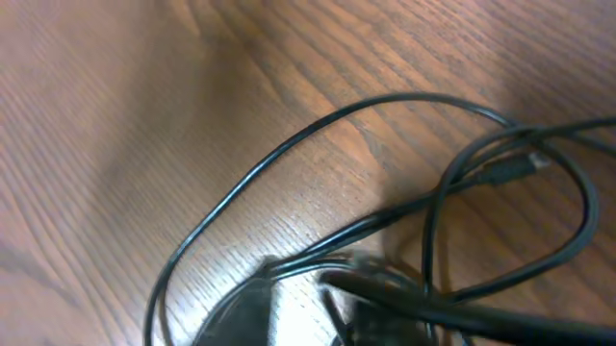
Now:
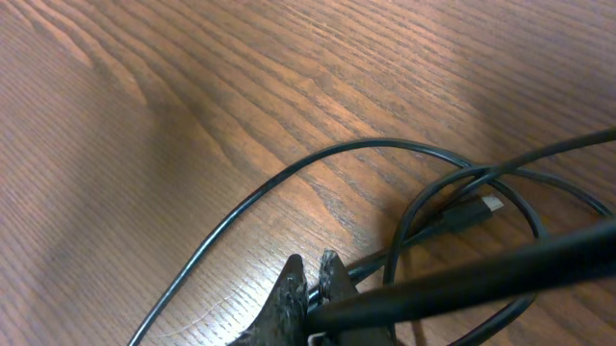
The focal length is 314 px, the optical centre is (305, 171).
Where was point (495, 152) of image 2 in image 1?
[548, 114]
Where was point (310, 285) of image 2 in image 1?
[347, 222]
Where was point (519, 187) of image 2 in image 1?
[568, 152]
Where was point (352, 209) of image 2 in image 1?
[396, 155]
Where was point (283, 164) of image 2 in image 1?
[332, 106]
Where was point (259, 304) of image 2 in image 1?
[297, 234]
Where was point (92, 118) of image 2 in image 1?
[146, 45]
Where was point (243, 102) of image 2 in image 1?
[297, 41]
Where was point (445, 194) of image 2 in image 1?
[488, 149]
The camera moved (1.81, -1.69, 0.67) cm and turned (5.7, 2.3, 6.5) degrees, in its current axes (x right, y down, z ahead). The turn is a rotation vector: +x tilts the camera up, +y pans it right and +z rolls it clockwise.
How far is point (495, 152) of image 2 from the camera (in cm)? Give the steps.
Match in image 1: (548, 114)
Lens distortion: small
Without the rotation = (548, 114) rotated by (-5.7, -2.3, -6.5) degrees = (519, 122)
Disparity in y = 122 − 152 = -30 px
Pixels from centre = 122 − 171 = -49 px
Depth = (focal length × move down − pixels from centre × move ahead) / disparity = (314 × (-1.69) − (-49) × 0.67) / (-30) = (-530.66 − (-32.83)) / (-30) = -497.83 / (-30) = 16.6 cm
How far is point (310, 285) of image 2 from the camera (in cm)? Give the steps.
Match in image 1: (347, 222)
Lens distortion: small
Without the rotation = (347, 222) rotated by (-5.7, -2.3, -6.5) degrees = (342, 250)
Disparity in y = 250 − 285 = -35 px
Pixels from centre = 250 − 171 = 79 px
Depth = (focal length × move down − pixels from centre × move ahead) / disparity = (314 × (-1.69) − 79 × 0.67) / (-35) = (-530.66 − 52.93) / (-35) = -583.59 / (-35) = 16.7 cm
